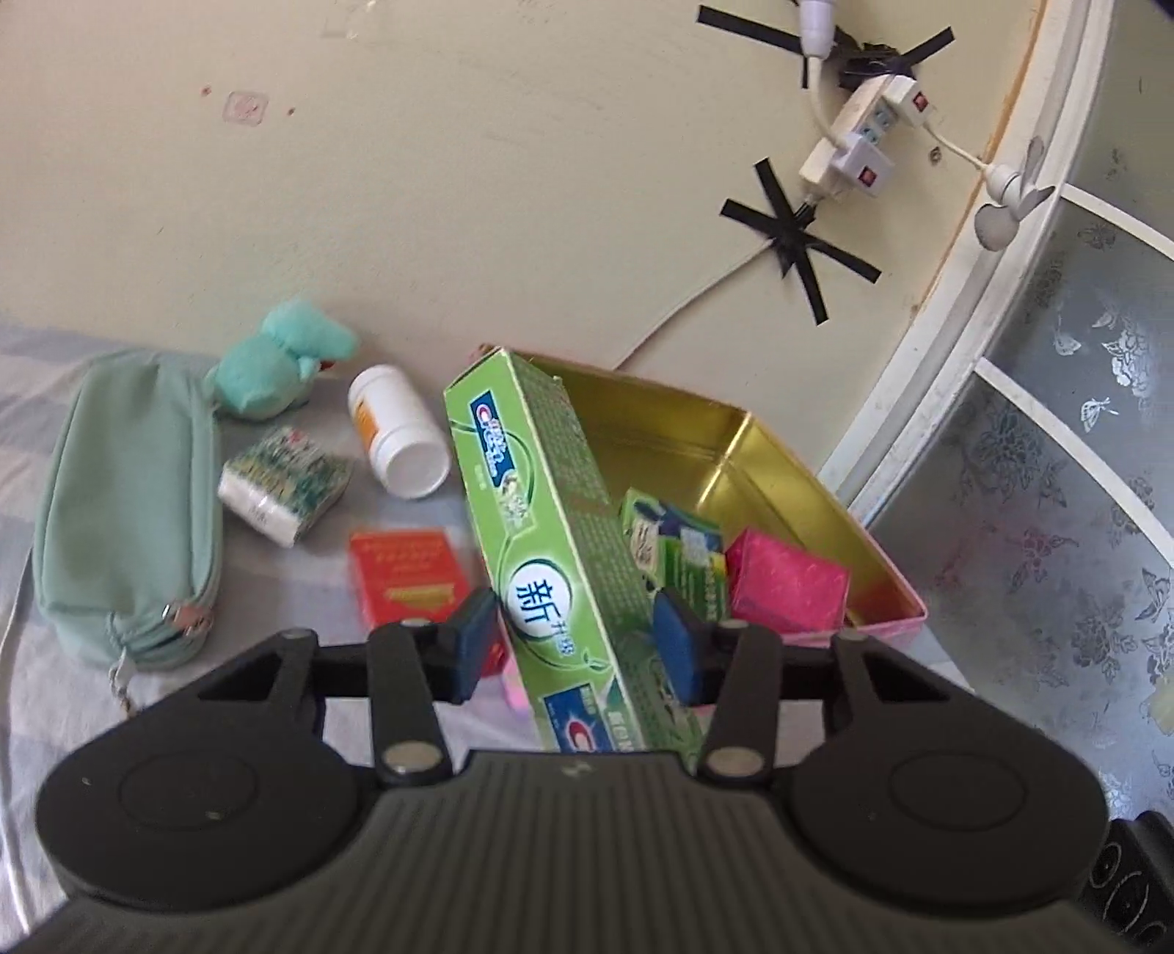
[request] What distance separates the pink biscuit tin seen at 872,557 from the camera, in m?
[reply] 0.398 m
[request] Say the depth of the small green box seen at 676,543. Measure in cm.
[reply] 36.7 cm
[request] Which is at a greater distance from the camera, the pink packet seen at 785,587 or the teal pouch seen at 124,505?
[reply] the pink packet
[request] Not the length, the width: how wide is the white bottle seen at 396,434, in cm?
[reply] 5.0 cm
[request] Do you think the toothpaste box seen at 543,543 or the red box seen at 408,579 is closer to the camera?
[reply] the toothpaste box
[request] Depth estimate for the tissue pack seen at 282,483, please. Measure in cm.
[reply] 26.7 cm
